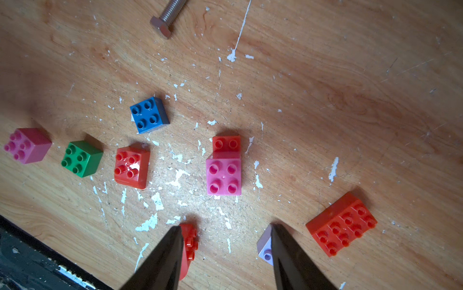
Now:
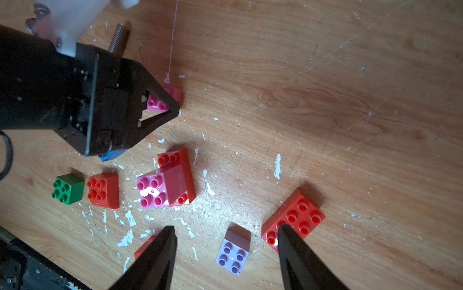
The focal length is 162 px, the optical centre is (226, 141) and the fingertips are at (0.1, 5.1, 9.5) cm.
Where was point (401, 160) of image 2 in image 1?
[444, 179]
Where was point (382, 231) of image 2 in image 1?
[413, 239]
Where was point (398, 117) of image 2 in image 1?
[450, 142]
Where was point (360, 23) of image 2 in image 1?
[439, 48]
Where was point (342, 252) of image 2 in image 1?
[376, 254]
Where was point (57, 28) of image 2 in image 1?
out of view
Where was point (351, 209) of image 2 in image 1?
[392, 217]
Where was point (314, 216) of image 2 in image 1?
[369, 220]
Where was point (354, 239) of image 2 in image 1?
[389, 244]
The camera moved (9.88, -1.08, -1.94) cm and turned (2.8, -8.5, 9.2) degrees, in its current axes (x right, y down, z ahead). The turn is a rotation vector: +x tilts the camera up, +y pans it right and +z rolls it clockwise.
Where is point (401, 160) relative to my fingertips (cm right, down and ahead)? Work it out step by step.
Same point in image 1: (444, 179)
Lens distortion: small
Corrected for the turn = (444, 179) rotated by (-2.8, 8.5, -9.2) degrees = (537, 151)
Parallax in x = 537 − 401 = 136 px
Pixels from centre = 537 − 226 = 311 px
Depth = (focal length × move right − pixels from centre × move ahead) ÷ parallax = (162 × 9.88 − 311 × (-1.94)) ÷ 136 = (1600.56 − (-603.34)) ÷ 136 = 2203.9 ÷ 136 = 16.2 cm
Right of the camera = (x − centre x) × depth ÷ focal length = (401 − 226) × 16.2 ÷ 162 = 17.5 cm
Down from the camera = (y − centre y) × depth ÷ focal length = (160 − 141) × 16.2 ÷ 162 = 1.9 cm
Offset = (right, down, depth) − fingertips = (17.5, 1.9, 16.2) − (0.1, 5.1, 9.5) = (17.4, -3.2, 6.7) cm
Between the fingers? no
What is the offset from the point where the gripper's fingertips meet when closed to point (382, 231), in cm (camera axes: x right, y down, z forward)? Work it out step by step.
Same point in image 1: (413, 239)
Lens distortion: small
Corrected for the turn = (413, 239) rotated by (-2.8, 8.5, -9.2) degrees = (509, 233)
Parallax in x = 509 − 382 = 127 px
Pixels from centre = 509 − 226 = 283 px
Depth = (focal length × move right − pixels from centre × move ahead) ÷ parallax = (162 × 9.88 − 283 × (-1.94)) ÷ 127 = (1600.56 − (-549.02)) ÷ 127 = 2149.58 ÷ 127 = 16.9 cm
Right of the camera ≈ 16.2 cm
Down from the camera ≈ 8.8 cm
Offset = (right, down, depth) − fingertips = (16.2, 8.8, 16.9) − (0.1, 5.1, 9.5) = (16.1, 3.7, 7.4) cm
Between the fingers? no
